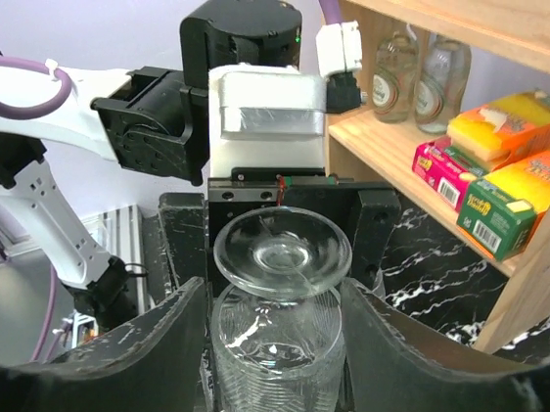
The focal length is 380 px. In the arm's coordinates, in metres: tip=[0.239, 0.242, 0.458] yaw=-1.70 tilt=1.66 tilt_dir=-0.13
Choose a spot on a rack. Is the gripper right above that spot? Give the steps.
Rack: pixel (542, 34)
Where the gripper would land: (275, 288)
Error right in the picture ≈ 0.207 m
Error up in the picture ≈ 0.230 m
Picture right, in the arm's axes = (cos(yaw), sin(yaw)) = (cos(-1.70), sin(-1.70)) = (-0.129, -0.992)
Picture up, in the arm's axes = (-sin(yaw), cos(yaw)) = (0.992, -0.129)
Move = error right * picture right + error up * picture up = 0.207 * (-0.129, -0.992) + 0.230 * (0.992, -0.129) = (0.201, -0.235) m
New position = tip + move = (0.239, 0.242) + (0.201, -0.235) = (0.440, 0.007) m
Length of the move = sqrt(0.201^2 + (-0.235)^2) = 0.309 m
Lined up (within 0.02 m)? 0.309 >= 0.02, so no
